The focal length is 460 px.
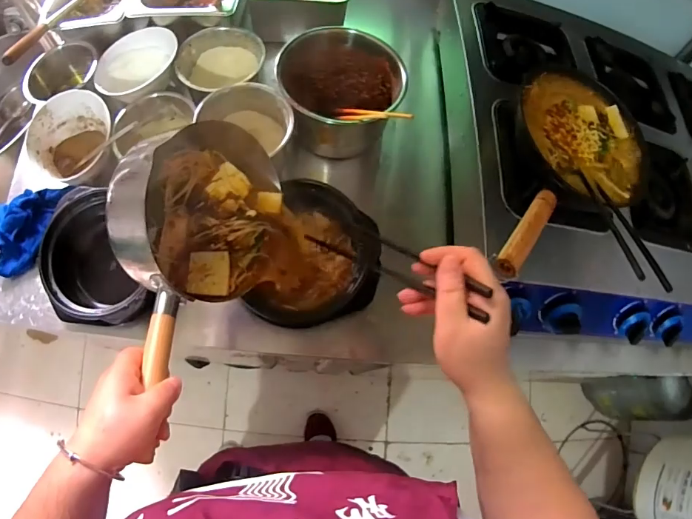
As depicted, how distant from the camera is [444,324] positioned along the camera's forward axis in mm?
333

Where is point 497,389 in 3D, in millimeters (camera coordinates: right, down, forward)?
(121, 98, 334)

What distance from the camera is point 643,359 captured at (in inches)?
29.43

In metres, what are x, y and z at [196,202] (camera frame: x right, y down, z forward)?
(-0.163, -0.065, 0.483)

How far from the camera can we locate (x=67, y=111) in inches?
23.67

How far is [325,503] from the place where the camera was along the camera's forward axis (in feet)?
0.825

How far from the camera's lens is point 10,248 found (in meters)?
0.570

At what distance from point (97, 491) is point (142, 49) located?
2.250 ft

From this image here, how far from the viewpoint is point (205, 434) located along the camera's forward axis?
131.7cm

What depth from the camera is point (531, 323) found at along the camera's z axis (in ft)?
1.955

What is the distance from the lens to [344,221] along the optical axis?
1.929 ft

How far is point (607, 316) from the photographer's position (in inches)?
23.67

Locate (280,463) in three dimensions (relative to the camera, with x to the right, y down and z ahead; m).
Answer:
(-0.062, 0.201, 0.416)
